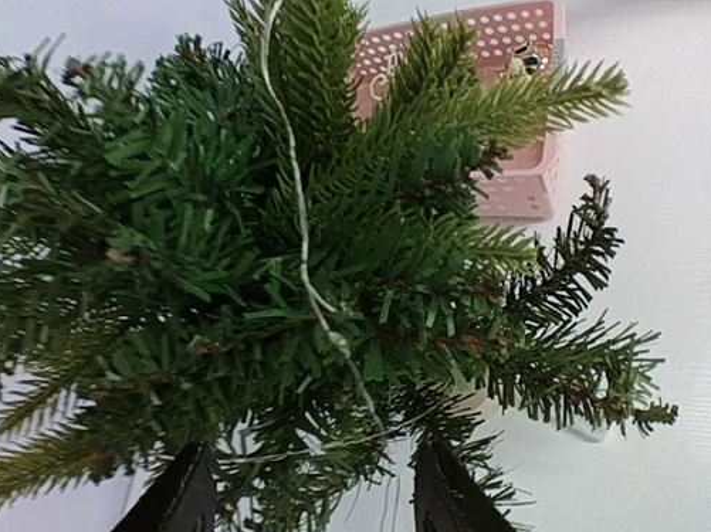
If this photo were flipped top-to-bottom, on which side would the pink basket at pixel (520, 193) appear, left or right?
=> Right.
Mirror this picture across its horizontal midline: is the tree at pixel (122, 231) now right or left of centre?
=> Left.
If you stood opposite the camera facing the lens, which side is the tree at pixel (122, 231) on, right or left?
=> Right.
